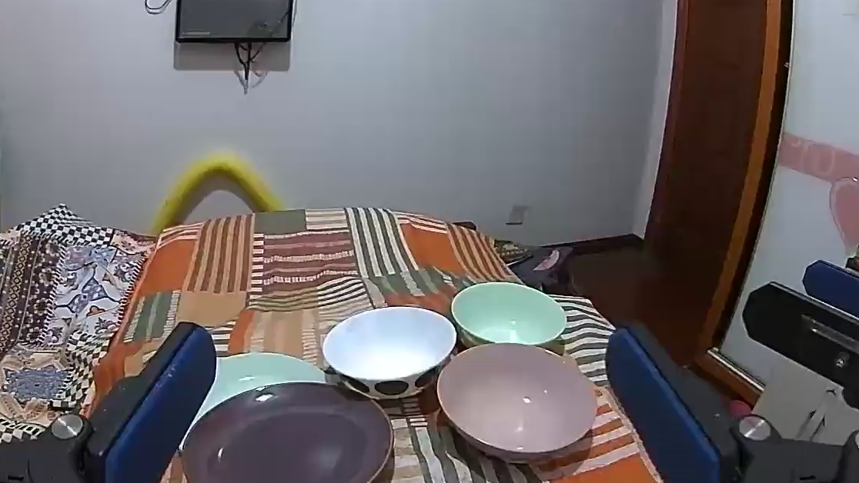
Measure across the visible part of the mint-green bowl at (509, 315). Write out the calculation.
True size ≈ 14.8 cm
Edges: (450, 310), (566, 320)
Apparent size = √((566 - 450)² + (320 - 310)²) = 116 px
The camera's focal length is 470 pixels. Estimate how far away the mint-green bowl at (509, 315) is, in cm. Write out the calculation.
Distance from the camera = focal length · true size / apparent size = 470 · 14.8 / 116 = 60.0 cm
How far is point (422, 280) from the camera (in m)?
0.791
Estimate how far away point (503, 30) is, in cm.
186.2
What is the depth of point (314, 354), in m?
0.537
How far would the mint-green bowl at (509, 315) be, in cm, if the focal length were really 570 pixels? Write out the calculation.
Distance from the camera = focal length · true size / apparent size = 570 · 14.8 / 116 = 72.7 cm
